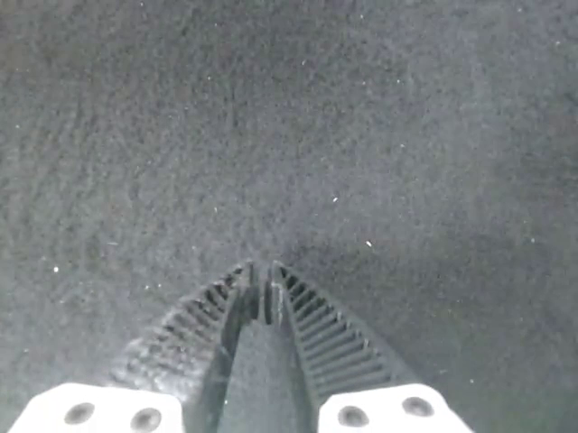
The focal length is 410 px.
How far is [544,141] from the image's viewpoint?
139 mm

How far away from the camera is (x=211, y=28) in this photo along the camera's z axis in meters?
0.143

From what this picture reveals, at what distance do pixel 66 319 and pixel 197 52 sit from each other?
10.0 cm

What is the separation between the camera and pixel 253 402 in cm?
13.7

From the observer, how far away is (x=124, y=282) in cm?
13.5

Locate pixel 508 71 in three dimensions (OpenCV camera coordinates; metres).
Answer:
(0.075, -0.046, 0.138)

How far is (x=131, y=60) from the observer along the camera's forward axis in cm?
14.3

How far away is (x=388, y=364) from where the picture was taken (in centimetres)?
9.0

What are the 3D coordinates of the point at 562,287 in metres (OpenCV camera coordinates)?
(0.093, 0.026, 0.137)

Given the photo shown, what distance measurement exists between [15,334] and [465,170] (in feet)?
0.527

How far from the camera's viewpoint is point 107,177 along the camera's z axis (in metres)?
0.143

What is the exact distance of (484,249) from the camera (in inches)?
5.55

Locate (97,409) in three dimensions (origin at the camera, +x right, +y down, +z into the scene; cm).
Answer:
(-3.3, 3.6, 7.4)

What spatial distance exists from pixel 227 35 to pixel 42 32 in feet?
0.214

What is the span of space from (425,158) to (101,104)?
0.115m

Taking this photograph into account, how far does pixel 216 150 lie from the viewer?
0.144 metres

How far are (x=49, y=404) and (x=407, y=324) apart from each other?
0.344ft

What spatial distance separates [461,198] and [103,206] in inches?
4.87
